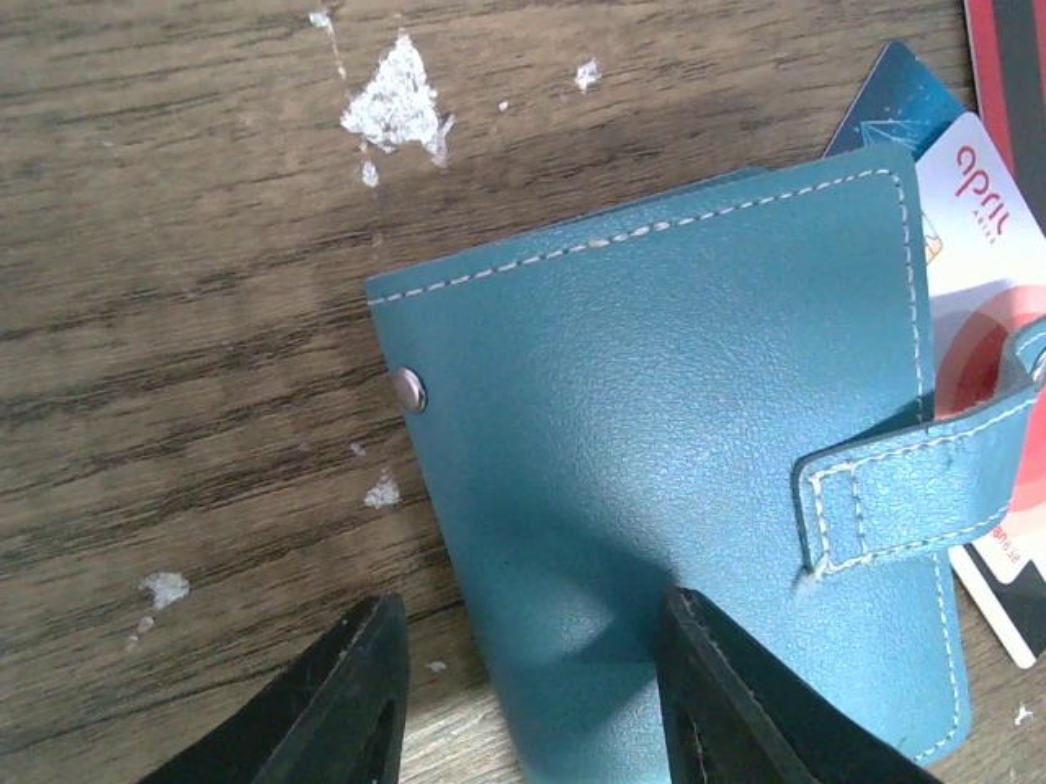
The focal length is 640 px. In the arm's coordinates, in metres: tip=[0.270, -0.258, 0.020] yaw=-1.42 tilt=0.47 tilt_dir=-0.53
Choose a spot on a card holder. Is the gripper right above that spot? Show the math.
Card holder: pixel (666, 391)
Going straight down, the gripper lands at: (533, 630)
Error right in the picture ≈ 0.017 m
Error up in the picture ≈ 0.036 m
Picture right, in the arm's axes = (cos(yaw), sin(yaw)) = (cos(-1.42), sin(-1.42)) = (0.150, -0.989)
Picture up, in the arm's axes = (-sin(yaw), cos(yaw)) = (0.989, 0.150)
Move = error right × picture right + error up × picture up = 0.017 × (0.150, -0.989) + 0.036 × (0.989, 0.150) = (0.038, -0.011) m
Goal = tip + move = (0.270, -0.258) + (0.038, -0.011) = (0.308, -0.269) m
Length of the move = √(0.038² + (-0.011)²) = 0.040 m
Lined up (within 0.02 m)? 0.040 ≥ 0.02, so no
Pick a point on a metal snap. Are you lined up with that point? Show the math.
Metal snap: pixel (409, 387)
Going straight down, the gripper lands at: (533, 630)
Error right in the picture ≈ -0.018 m
Error up in the picture ≈ 0.037 m
Picture right, in the arm's axes = (cos(yaw), sin(yaw)) = (cos(-1.42), sin(-1.42)) = (0.150, -0.989)
Picture up, in the arm's axes = (-sin(yaw), cos(yaw)) = (0.989, 0.150)
Move = error right × picture right + error up × picture up = -0.018 × (0.150, -0.989) + 0.037 × (0.989, 0.150) = (0.034, 0.023) m
Goal = tip + move = (0.270, -0.258) + (0.034, 0.023) = (0.304, -0.235) m
Length of the move = √(0.034² + 0.023²) = 0.041 m
Lined up (within 0.02 m)? 0.041 ≥ 0.02, so no
